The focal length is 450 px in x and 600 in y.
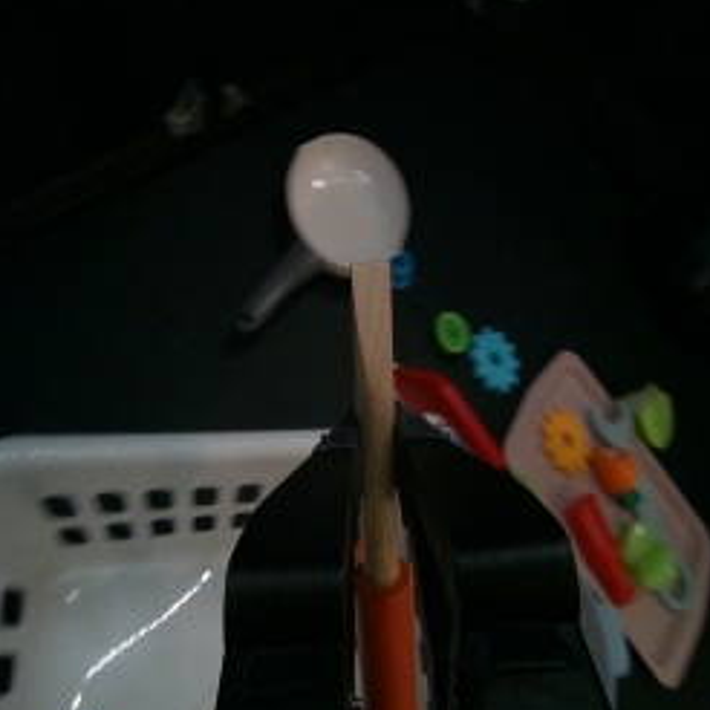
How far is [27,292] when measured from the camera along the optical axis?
1.161 ft

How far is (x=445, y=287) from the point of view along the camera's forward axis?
1.560 ft

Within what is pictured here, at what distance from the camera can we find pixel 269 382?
1.266 feet

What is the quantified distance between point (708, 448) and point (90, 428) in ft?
2.083

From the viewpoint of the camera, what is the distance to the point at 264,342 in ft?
1.301

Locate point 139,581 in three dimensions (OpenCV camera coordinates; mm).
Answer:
(-150, 118, 313)

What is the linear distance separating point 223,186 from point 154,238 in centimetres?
7.7

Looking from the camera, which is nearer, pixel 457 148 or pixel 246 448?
pixel 246 448

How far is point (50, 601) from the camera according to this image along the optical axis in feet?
0.958

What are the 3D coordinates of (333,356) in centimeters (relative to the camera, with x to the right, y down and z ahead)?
(-1.9, 0.1, 41.2)

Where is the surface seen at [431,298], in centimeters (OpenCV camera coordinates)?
(7.9, -4.3, 46.5)

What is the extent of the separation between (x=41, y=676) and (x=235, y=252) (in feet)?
0.898

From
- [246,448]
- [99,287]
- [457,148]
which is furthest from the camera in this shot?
[457,148]

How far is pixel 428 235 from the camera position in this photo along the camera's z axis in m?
0.492

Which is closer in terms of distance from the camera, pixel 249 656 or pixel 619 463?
pixel 249 656

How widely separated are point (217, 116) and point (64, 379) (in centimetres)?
23.5

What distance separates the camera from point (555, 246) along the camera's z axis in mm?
547

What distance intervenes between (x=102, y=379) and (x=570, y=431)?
42.9cm

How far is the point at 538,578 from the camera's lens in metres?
0.071

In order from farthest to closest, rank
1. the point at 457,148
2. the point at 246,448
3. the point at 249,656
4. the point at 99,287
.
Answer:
the point at 457,148
the point at 99,287
the point at 246,448
the point at 249,656

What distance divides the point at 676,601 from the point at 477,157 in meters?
0.418

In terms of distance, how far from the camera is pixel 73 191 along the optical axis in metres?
0.387

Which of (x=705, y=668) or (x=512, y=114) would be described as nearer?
(x=705, y=668)
